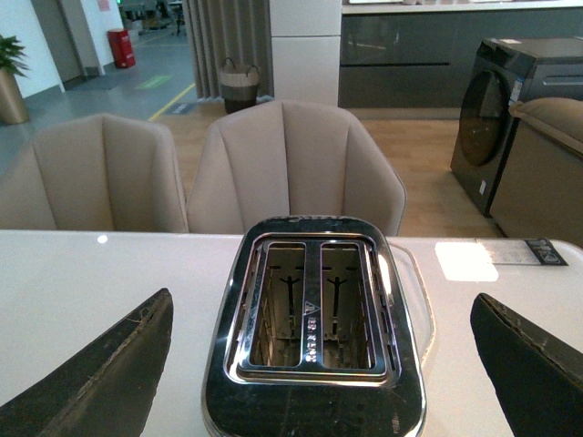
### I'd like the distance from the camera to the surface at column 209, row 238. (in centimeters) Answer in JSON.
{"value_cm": 72.5}

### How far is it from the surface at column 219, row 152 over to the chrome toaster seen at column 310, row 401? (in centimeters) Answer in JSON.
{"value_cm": 67.5}

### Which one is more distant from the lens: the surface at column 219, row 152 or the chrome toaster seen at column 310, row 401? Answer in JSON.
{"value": "surface at column 219, row 152"}

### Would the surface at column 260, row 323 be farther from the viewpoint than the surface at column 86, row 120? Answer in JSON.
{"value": false}

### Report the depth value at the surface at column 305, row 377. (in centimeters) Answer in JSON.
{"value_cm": 24.4}

